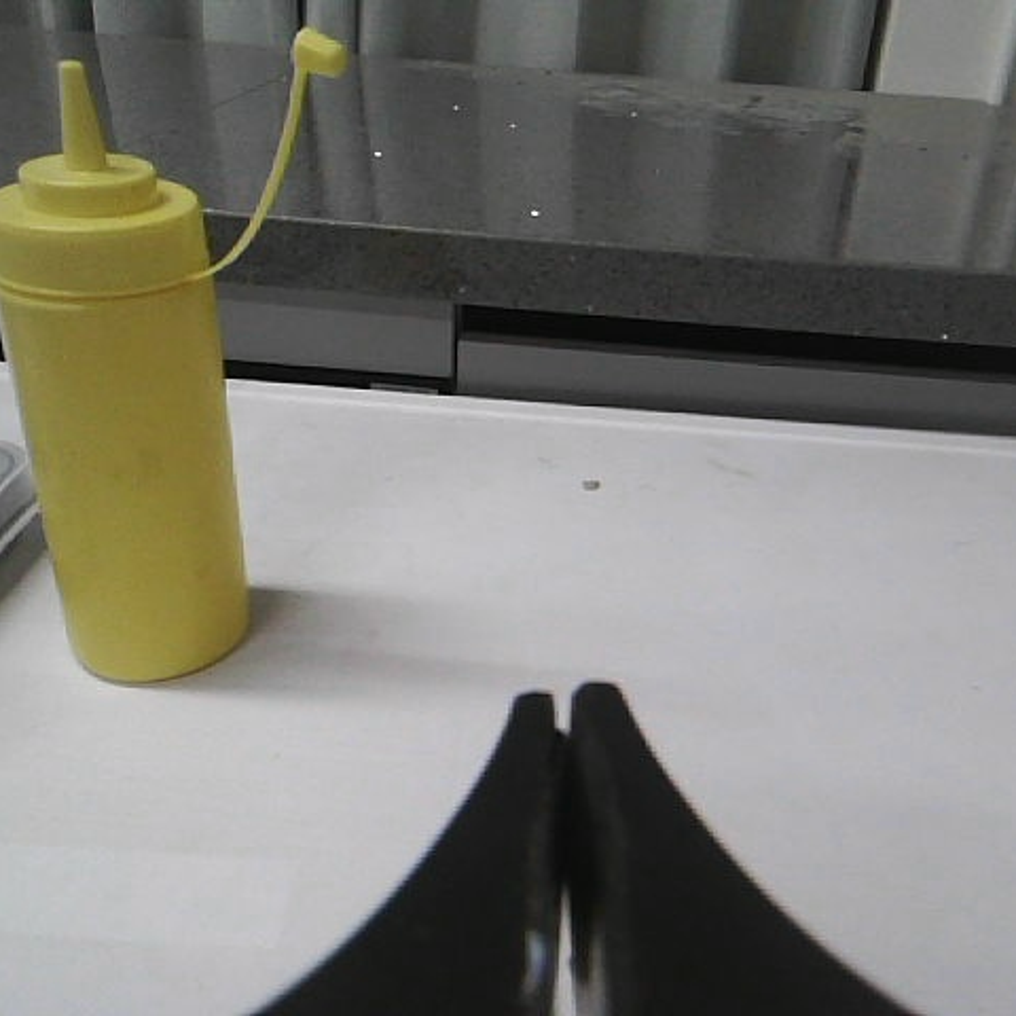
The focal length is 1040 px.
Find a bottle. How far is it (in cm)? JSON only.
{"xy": [98, 252], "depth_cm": 29.2}
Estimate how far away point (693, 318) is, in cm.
55.6
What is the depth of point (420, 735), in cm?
35.6
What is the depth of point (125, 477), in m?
0.323
